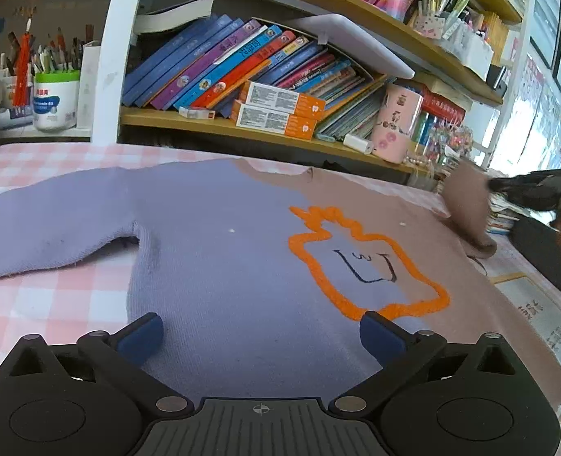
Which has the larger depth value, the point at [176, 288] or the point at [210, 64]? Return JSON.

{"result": "point at [210, 64]"}

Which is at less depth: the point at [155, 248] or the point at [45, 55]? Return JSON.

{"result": "point at [155, 248]"}

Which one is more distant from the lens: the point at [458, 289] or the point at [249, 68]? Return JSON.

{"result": "point at [249, 68]"}

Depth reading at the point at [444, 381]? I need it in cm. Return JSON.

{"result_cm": 6.1}

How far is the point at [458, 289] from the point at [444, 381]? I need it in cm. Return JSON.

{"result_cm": 27.1}

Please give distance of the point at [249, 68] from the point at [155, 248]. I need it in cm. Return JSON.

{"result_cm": 42.3}

